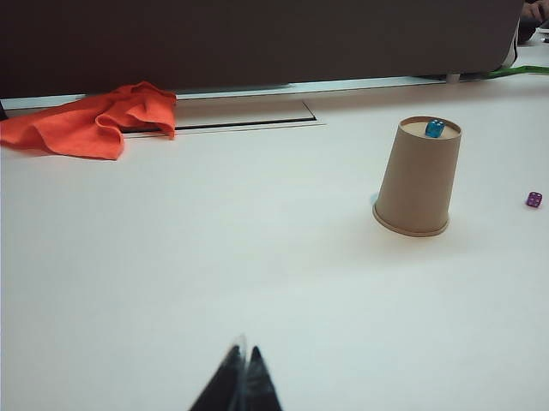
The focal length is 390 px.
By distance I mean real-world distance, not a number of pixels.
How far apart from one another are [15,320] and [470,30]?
78.8 centimetres

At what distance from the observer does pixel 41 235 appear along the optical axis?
0.362 m

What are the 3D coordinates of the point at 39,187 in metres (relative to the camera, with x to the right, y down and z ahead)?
(-0.269, -0.022, 0.435)

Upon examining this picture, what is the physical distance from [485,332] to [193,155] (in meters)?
0.378

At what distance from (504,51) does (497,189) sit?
1.491ft

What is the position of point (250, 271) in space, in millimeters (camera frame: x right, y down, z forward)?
(-26, 54, 322)

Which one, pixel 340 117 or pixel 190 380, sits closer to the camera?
pixel 190 380

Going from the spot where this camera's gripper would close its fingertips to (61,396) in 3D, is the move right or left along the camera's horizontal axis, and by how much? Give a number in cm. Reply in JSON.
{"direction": "left", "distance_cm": 12.2}

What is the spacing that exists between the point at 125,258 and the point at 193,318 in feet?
0.316

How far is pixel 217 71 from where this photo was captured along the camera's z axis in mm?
655

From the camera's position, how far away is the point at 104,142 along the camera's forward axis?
0.516 meters

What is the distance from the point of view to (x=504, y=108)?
648 mm

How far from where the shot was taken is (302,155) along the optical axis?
19.85 inches

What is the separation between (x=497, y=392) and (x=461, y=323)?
53 millimetres

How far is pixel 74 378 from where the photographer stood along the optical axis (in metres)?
0.243

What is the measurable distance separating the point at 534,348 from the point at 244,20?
575 millimetres

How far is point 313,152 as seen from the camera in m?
0.509

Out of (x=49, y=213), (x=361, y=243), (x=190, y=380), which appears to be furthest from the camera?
(x=49, y=213)

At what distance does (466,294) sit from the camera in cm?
30.1

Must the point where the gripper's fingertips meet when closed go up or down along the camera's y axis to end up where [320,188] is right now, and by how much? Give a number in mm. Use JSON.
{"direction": "up", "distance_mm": 58}

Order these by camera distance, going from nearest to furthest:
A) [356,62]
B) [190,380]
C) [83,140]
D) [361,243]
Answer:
[190,380] → [361,243] → [83,140] → [356,62]

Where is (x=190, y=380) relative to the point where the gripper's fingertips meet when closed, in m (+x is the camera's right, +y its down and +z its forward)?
(-0.047, 0.070, 0.147)

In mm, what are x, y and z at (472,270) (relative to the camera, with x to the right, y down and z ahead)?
(158, 53, 325)

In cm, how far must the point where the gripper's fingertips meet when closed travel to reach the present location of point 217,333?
18.7

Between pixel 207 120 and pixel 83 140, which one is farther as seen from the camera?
pixel 207 120

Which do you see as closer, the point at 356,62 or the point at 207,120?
the point at 207,120

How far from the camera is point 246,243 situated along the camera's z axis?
353 mm
